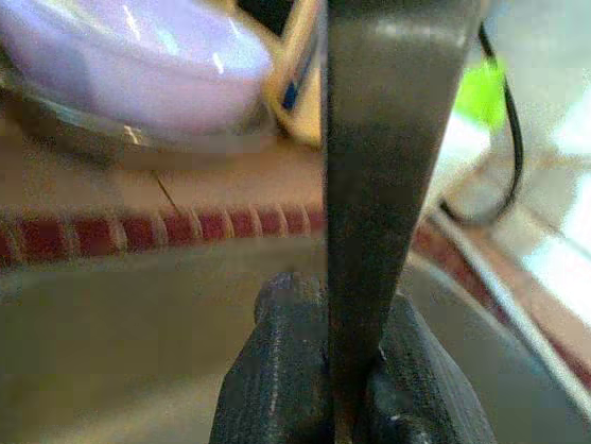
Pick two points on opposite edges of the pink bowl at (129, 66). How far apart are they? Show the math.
Physical size: about 12.0 cm
Edge pixels: (16, 66), (270, 66)
Size in pixels = 270 - 16 = 254 px
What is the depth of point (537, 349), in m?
0.263
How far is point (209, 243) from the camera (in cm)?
21.8
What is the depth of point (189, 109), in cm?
20.1
